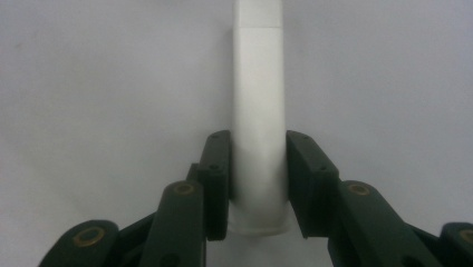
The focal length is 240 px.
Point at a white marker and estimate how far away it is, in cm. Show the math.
Position in the image: (259, 111)
Opposite edges: (233, 117), (285, 117)
Apparent size = 285 − 233 = 52 px
Physical size ≈ 1.6 cm
Depth = focal length × physical size ÷ apparent size = 240 × 1.6 ÷ 52 = 7.4 cm
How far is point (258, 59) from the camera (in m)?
0.08
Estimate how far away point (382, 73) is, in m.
0.11
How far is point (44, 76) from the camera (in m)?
0.11
